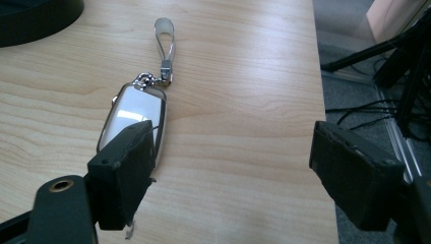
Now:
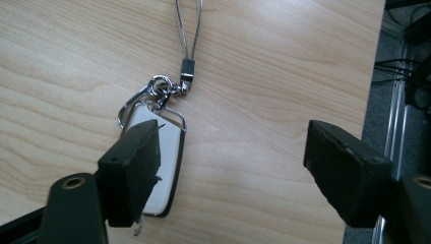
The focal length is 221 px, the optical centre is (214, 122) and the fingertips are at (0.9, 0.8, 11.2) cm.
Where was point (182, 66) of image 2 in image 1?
[161, 64]
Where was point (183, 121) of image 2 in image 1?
[164, 94]
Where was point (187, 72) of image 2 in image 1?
[165, 67]
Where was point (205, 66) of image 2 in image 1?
[181, 70]
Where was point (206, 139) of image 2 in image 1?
[187, 114]
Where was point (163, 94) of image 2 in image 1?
[147, 83]
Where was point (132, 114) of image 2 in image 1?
[121, 93]
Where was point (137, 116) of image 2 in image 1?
[126, 94]
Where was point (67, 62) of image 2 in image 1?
[74, 78]
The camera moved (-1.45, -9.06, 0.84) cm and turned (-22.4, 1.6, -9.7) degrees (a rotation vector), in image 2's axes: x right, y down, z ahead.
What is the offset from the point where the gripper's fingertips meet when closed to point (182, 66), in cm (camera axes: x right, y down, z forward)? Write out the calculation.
In image 1: (161, 64)
Lens distortion: small
Without the rotation = (161, 64) rotated by (22.4, -1.6, 9.7) degrees = (163, -57)
Disparity in y = -57 - 66 = -123 px
Pixels from centre = -57 - 122 = -179 px
Depth = (focal length * move down - pixels from centre * move ahead) / disparity = (221 * (-9.06) - (-179) * 0.84) / (-123) = (-2002.26 - (-150.36)) / (-123) = -1851.9 / (-123) = 15.1 cm
Right of the camera = (x - centre x) * depth / focal length = (182 - 214) * 15.1 / 221 = -2.2 cm
Down from the camera = (y - centre y) * depth / focal length = (66 - 122) * 15.1 / 221 = -3.8 cm
From the fingertips = (right, down, depth) - fingertips = (-2.2, -3.8, 15.1) - (0.9, 0.8, 11.2) = (-3.1, -4.6, 3.9) cm
Would closing now pinch that exact spot? no
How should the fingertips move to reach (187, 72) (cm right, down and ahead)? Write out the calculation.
In image 1: (165, 67)
Lens distortion: small
Without the rotation = (165, 67) rotated by (22.4, -1.6, 9.7) degrees = (168, -52)
Disparity in y = -52 - 72 = -124 px
Pixels from centre = -52 - 122 = -174 px
Depth = (focal length * move down - pixels from centre * move ahead) / disparity = (221 * (-9.06) - (-174) * 0.84) / (-124) = (-2002.26 - (-146.16)) / (-124) = -1856.1 / (-124) = 15.0 cm
Right of the camera = (x - centre x) * depth / focal length = (187 - 214) * 15.0 / 221 = -1.8 cm
Down from the camera = (y - centre y) * depth / focal length = (72 - 122) * 15.0 / 221 = -3.4 cm
From the fingertips = (right, down, depth) - fingertips = (-1.8, -3.4, 15.0) - (0.9, 0.8, 11.2) = (-2.7, -4.2, 3.8) cm
Would closing now pinch that exact spot? no
